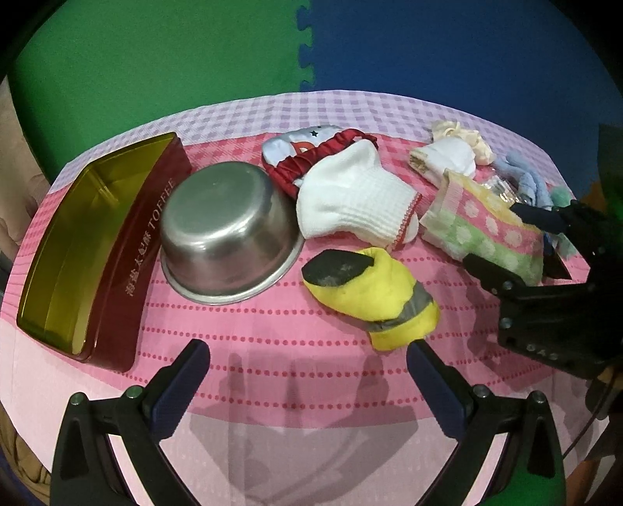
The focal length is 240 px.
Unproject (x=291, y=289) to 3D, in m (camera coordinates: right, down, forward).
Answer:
(-0.011, 0.015, 0.160)

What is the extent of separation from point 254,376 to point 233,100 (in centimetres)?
43.1

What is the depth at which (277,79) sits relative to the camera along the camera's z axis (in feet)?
1.027

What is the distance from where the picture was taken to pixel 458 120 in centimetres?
28.5

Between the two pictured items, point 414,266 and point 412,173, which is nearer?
point 414,266

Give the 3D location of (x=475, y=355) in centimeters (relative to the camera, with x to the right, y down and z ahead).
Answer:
(11.8, 6.2, 13.1)

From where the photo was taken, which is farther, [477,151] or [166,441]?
[477,151]

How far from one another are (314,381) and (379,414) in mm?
46

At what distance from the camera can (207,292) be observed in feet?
0.501

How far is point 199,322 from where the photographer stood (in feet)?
0.493

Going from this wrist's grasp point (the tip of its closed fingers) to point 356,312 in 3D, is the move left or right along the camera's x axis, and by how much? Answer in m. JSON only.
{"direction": "right", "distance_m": 0.025}

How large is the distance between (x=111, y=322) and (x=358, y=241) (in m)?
0.190

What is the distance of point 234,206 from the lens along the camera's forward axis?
0.469 ft

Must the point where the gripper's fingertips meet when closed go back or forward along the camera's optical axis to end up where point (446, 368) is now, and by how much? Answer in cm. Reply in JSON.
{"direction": "back", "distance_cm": 5.5}

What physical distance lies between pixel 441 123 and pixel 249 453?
0.392 meters

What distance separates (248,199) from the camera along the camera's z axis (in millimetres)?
146

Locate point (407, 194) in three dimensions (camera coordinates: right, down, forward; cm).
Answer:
(6.8, -5.0, 14.9)

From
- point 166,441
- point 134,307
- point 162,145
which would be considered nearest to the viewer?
point 166,441

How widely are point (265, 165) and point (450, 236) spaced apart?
5.94 inches

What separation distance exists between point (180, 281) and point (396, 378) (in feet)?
0.525

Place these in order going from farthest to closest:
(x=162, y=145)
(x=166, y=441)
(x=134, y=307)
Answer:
(x=162, y=145), (x=134, y=307), (x=166, y=441)

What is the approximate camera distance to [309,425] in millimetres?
119

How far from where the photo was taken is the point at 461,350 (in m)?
0.134

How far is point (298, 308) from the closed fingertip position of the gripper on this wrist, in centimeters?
2.6

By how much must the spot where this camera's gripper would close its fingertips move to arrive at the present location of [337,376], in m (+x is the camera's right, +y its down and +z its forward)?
(0.017, 0.031, 0.002)

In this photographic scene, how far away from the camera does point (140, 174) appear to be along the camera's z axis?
238 millimetres
